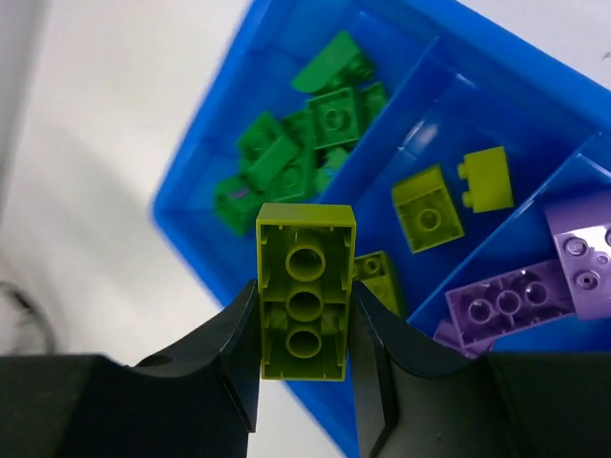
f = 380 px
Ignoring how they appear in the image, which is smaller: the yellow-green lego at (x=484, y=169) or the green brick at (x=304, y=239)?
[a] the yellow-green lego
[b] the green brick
[a]
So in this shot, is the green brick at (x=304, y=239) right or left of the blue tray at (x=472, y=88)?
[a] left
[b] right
[a]
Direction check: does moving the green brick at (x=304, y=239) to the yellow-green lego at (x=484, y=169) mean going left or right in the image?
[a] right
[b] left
[a]
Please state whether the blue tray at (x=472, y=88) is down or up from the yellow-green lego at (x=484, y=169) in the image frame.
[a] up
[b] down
[a]
